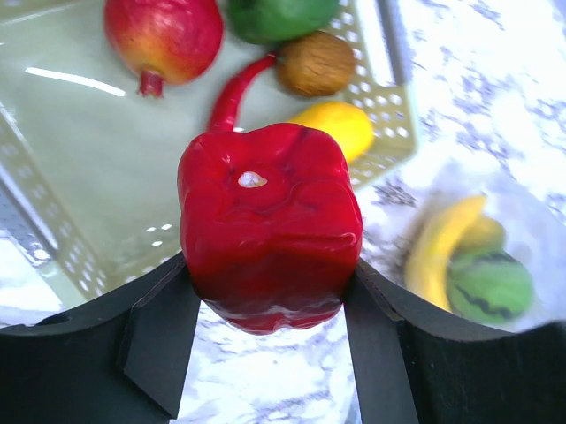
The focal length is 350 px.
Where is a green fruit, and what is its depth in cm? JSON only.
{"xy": [283, 16], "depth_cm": 23.6}
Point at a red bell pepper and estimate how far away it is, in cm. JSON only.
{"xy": [270, 225], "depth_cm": 10.9}
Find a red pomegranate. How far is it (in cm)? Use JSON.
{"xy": [164, 35], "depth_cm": 20.7}
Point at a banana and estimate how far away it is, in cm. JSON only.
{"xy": [438, 247], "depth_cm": 38.1}
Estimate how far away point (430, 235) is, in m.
0.396
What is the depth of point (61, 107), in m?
0.241
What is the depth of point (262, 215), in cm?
11.2
